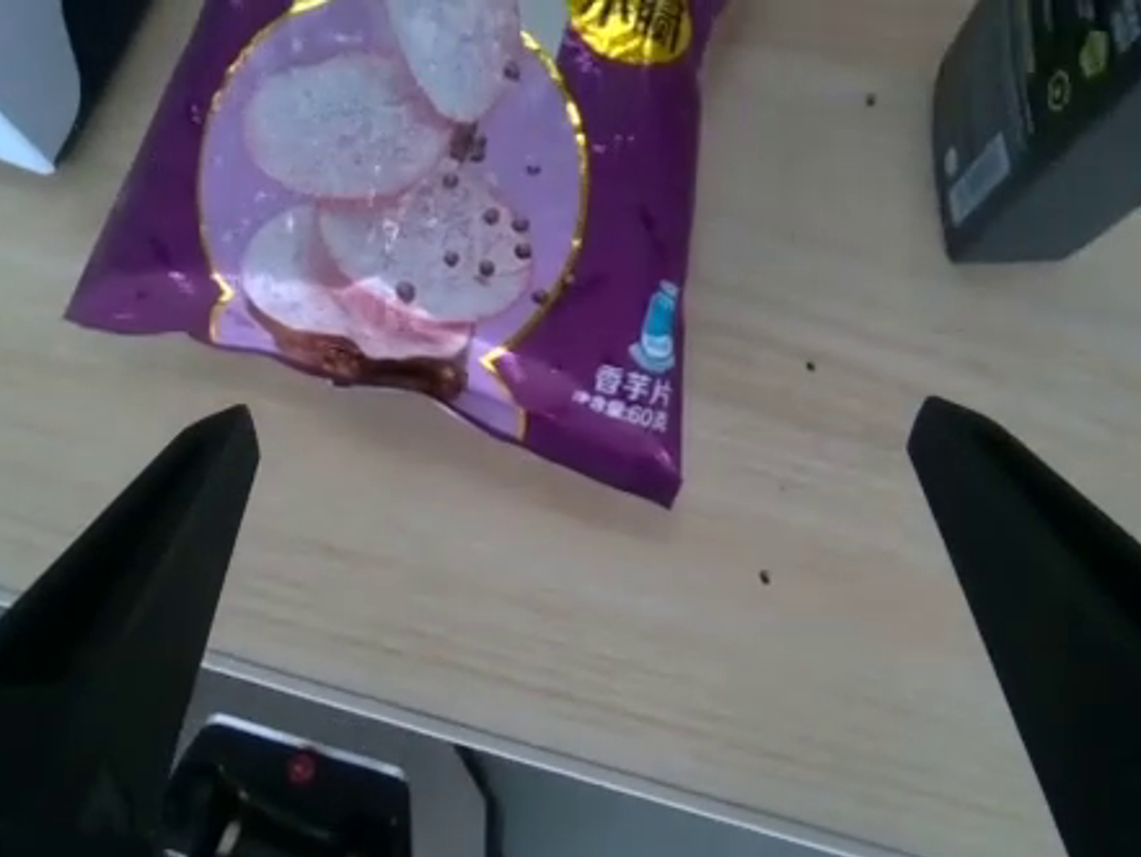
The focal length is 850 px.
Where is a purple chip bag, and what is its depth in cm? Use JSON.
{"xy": [402, 218], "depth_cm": 19.5}
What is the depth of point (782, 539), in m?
0.24
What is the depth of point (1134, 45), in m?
0.17
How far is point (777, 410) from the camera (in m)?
0.24
